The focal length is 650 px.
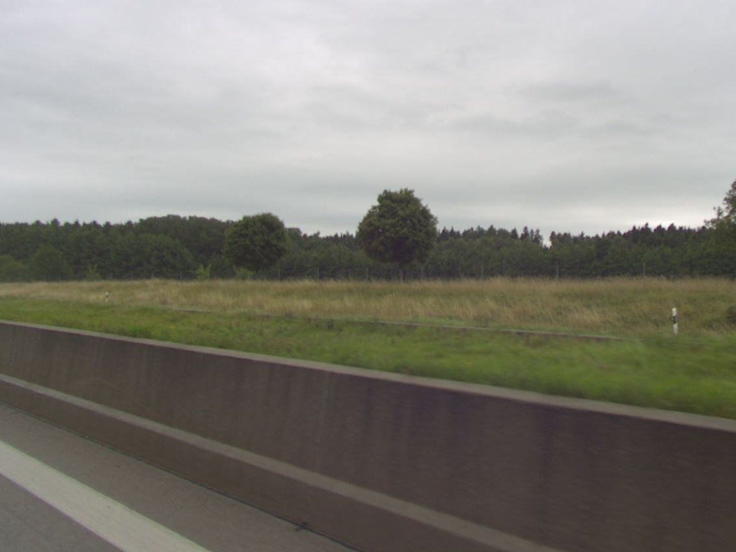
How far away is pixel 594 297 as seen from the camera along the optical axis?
29.7 m

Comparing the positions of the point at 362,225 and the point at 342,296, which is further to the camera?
the point at 362,225

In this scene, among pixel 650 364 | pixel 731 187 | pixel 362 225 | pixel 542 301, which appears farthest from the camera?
pixel 362 225

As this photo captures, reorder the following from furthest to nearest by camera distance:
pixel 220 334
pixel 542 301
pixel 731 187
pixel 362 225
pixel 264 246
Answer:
pixel 264 246
pixel 362 225
pixel 731 187
pixel 542 301
pixel 220 334

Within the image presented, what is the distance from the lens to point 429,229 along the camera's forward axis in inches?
2065

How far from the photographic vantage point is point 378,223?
172 ft

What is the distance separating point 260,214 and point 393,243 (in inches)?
890

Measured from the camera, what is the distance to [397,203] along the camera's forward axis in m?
53.0

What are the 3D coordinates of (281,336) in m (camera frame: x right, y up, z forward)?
(-0.95, -0.65, 7.48)

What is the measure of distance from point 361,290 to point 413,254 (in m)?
10.7

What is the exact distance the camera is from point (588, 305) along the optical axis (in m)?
28.9

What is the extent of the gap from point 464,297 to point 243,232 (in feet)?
126

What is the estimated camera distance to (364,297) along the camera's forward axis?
1612 inches

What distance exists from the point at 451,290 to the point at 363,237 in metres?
18.1

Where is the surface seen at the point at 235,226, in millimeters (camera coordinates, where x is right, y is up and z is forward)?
(-13685, 5064, 70030)

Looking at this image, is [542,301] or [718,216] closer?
[542,301]

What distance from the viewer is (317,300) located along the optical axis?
43461 millimetres

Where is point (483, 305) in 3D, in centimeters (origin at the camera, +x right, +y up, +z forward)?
(602, -145, 3326)

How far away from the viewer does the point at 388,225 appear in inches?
2024

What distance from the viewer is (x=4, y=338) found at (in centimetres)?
859

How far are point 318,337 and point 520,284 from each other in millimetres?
35446

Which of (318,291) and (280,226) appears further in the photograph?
(280,226)

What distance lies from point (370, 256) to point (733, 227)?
27.1m
